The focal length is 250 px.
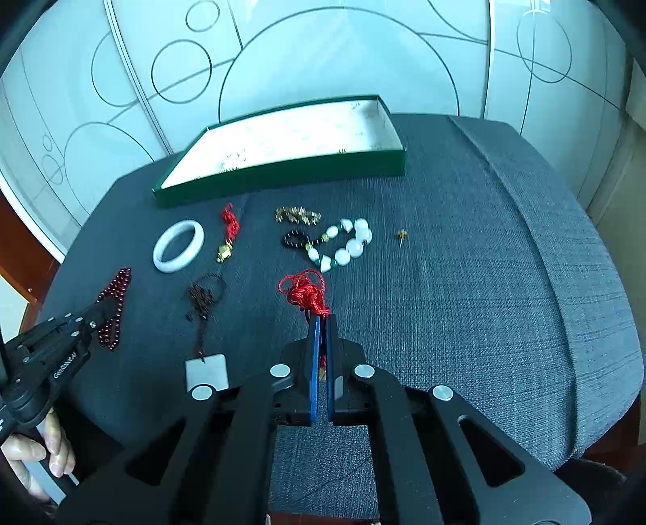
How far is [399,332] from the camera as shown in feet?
0.531

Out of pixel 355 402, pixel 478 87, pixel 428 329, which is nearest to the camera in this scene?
pixel 355 402

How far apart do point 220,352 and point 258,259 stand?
0.291 feet

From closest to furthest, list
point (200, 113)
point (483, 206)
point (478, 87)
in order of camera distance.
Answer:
point (483, 206)
point (478, 87)
point (200, 113)

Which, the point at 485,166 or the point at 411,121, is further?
the point at 411,121

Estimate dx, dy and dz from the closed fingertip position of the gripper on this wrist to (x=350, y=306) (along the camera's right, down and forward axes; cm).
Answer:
(1.9, -0.4, 5.0)

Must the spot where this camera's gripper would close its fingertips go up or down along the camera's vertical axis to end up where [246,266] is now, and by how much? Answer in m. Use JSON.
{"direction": "up", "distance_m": 0.033}

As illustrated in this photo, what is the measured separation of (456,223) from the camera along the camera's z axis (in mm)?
210

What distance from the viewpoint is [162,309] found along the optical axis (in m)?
0.203

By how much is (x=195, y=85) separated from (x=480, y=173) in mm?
528

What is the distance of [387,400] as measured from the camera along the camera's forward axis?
0.203ft

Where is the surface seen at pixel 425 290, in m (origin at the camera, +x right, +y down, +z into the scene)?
(0.078, 0.021, 0.176)

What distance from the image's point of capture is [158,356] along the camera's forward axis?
0.174m

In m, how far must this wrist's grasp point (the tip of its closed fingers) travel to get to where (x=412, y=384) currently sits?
0.071

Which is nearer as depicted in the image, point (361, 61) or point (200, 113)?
point (361, 61)

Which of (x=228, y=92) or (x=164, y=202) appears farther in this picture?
(x=228, y=92)

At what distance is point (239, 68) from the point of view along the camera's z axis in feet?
1.125

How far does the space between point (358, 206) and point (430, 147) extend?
158mm

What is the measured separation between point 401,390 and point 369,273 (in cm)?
13.2

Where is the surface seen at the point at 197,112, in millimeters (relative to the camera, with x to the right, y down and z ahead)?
(-270, -322, 413)

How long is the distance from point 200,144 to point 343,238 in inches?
14.04

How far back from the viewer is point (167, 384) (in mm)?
158

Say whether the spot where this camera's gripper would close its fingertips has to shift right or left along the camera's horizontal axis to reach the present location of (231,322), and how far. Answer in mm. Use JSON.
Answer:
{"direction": "left", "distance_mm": 74}

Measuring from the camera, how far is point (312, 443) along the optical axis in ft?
0.414

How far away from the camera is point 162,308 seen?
8.01 inches

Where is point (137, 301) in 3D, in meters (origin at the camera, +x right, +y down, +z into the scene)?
(-0.203, 0.042, 0.214)

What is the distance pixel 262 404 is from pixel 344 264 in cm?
14.9
